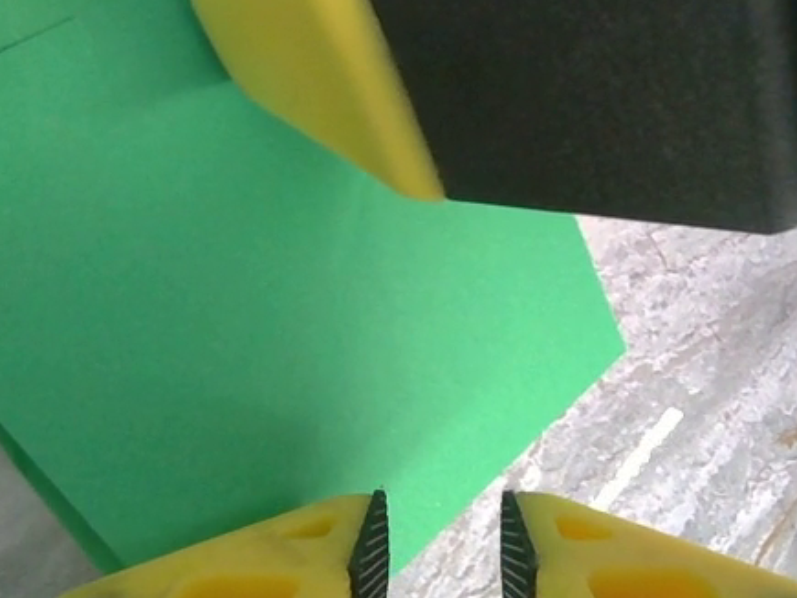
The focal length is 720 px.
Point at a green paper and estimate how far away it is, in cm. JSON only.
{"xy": [215, 332], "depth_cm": 9.6}
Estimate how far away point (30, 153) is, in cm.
8.3
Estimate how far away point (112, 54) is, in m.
0.088
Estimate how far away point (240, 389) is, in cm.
9.8
